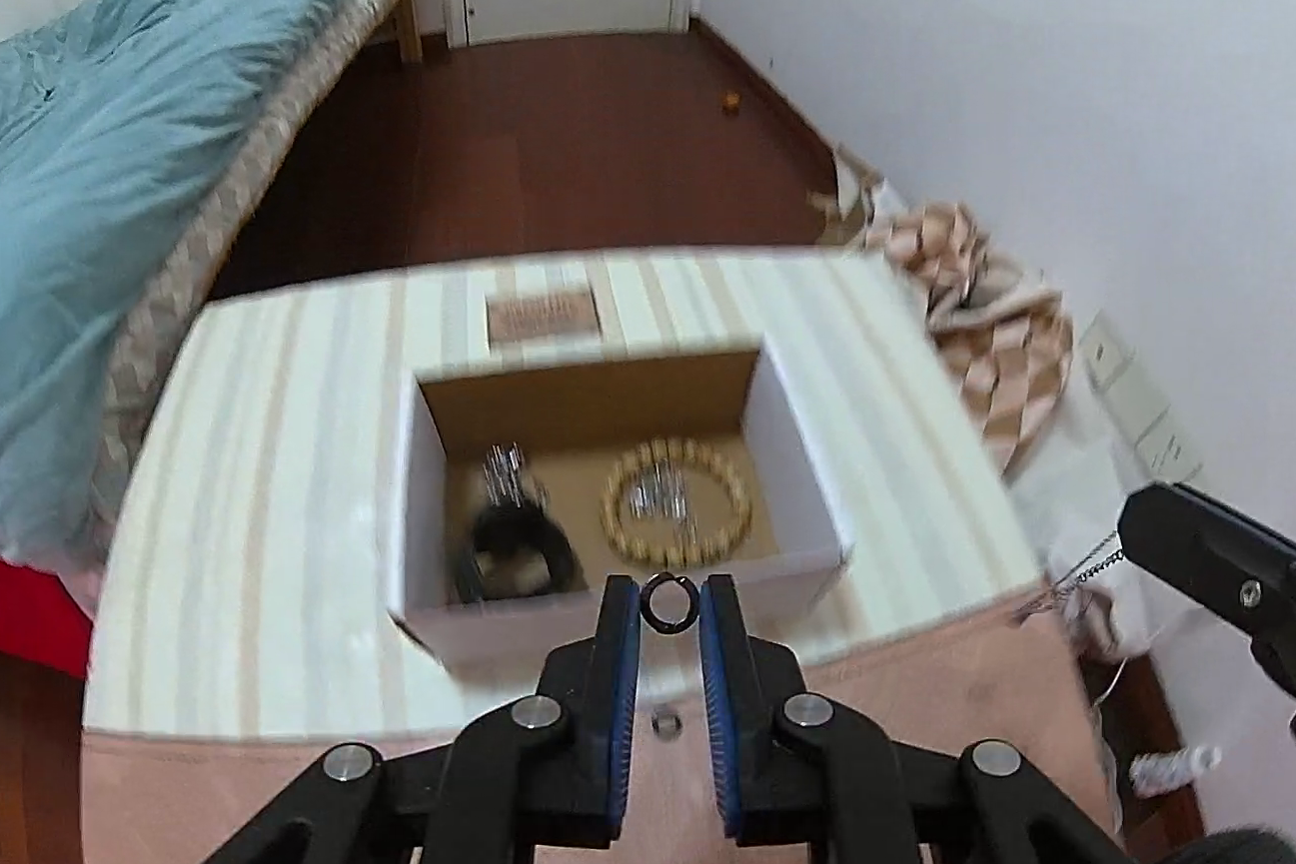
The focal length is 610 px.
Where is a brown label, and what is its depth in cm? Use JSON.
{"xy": [569, 311], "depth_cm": 40.1}
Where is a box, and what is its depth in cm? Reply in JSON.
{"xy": [574, 419], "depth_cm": 31.4}
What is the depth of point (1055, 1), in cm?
57.4
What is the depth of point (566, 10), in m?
1.884
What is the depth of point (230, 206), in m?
0.517
